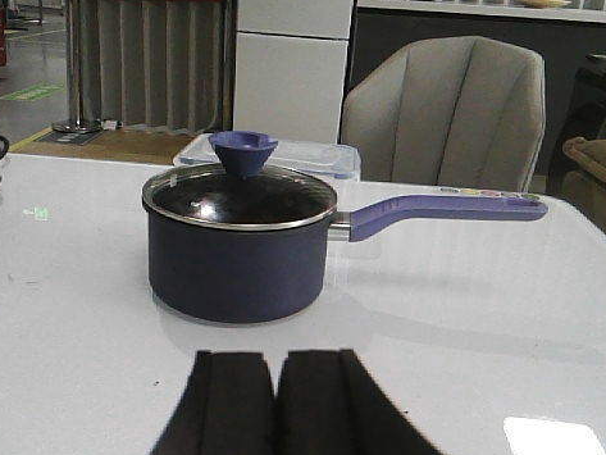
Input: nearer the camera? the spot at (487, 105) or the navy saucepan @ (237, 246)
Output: The navy saucepan @ (237, 246).
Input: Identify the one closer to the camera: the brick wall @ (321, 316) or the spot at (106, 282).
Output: I can't answer that: there isn't a brick wall in the photo.
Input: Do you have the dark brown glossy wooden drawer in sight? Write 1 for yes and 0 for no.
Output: 0
